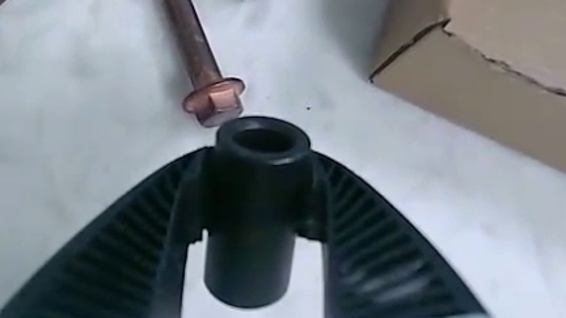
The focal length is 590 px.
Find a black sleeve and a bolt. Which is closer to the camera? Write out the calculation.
Black sleeve: at (249, 219), depth ~ 12.1 cm
Bolt: at (190, 22), depth ~ 19.5 cm
Comparison: 12.1 < 19.5
Closer: black sleeve
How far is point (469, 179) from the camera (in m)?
0.210
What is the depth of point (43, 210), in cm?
17.2
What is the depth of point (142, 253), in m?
0.096
